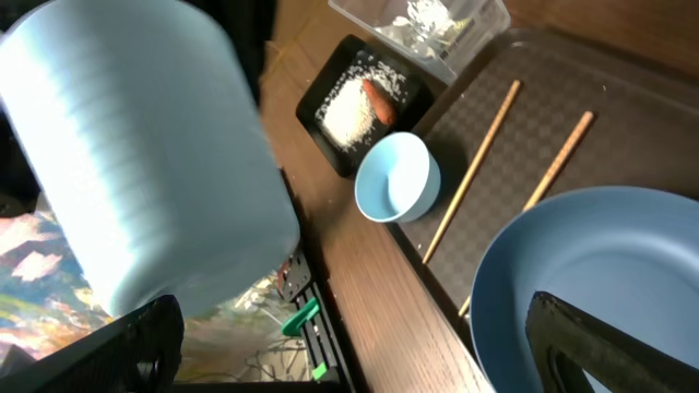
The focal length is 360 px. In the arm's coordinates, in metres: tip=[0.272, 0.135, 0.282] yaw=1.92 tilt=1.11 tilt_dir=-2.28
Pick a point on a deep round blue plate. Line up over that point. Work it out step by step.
Deep round blue plate: at (601, 247)
Spot straight below the gripper: (602, 356)
Error right in the picture ~ 0.023 m
Error up in the picture ~ 0.084 m
Picture right, in the arm's axes = (cos(yaw), sin(yaw)) = (cos(1.92), sin(1.92)) = (-0.342, 0.940)
Picture up, in the arm's axes = (-sin(yaw), cos(yaw)) = (-0.940, -0.342)
Move = error right * picture right + error up * picture up = 0.023 * (-0.342, 0.940) + 0.084 * (-0.940, -0.342) = (-0.087, -0.007) m
New position = tip + move = (0.272, 0.135) + (-0.087, -0.007) = (0.185, 0.128) m
Length of the move = sqrt((-0.087)**2 + (-0.007)**2) = 0.087 m
Lined up to begin with (within 0.02 m)? 0.087 >= 0.02, so no
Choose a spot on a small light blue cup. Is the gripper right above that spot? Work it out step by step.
Small light blue cup: at (399, 179)
Spot straight below the gripper: (602, 356)
Error right in the picture ~ -0.183 m
Error up in the picture ~ 0.233 m
Picture right, in the arm's axes = (cos(yaw), sin(yaw)) = (cos(1.92), sin(1.92)) = (-0.342, 0.940)
Picture up, in the arm's axes = (-sin(yaw), cos(yaw)) = (-0.940, -0.342)
Move = error right * picture right + error up * picture up = -0.183 * (-0.342, 0.940) + 0.233 * (-0.940, -0.342) = (-0.156, -0.252) m
New position = tip + move = (0.272, 0.135) + (-0.156, -0.252) = (0.116, -0.117) m
Length of the move = sqrt((-0.156)**2 + (-0.252)**2) = 0.296 m
Lined up (within 0.02 m)? 0.296 >= 0.02, so no
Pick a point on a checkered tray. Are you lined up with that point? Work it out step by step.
Checkered tray: at (637, 151)
Spot straight below the gripper: (602, 356)
Error right in the picture ~ 0.071 m
Error up in the picture ~ 0.163 m
Picture right, in the arm's axes = (cos(yaw), sin(yaw)) = (cos(1.92), sin(1.92)) = (-0.342, 0.940)
Picture up, in the arm's axes = (-sin(yaw), cos(yaw)) = (-0.940, -0.342)
Move = error right * picture right + error up * picture up = 0.071 * (-0.342, 0.940) + 0.163 * (-0.940, -0.342) = (-0.178, 0.011) m
New position = tip + move = (0.272, 0.135) + (-0.178, 0.011) = (0.094, 0.146) m
Length of the move = sqrt((-0.178)**2 + 0.011**2) = 0.178 m
Lined up (within 0.02 m)? 0.178 >= 0.02, so no
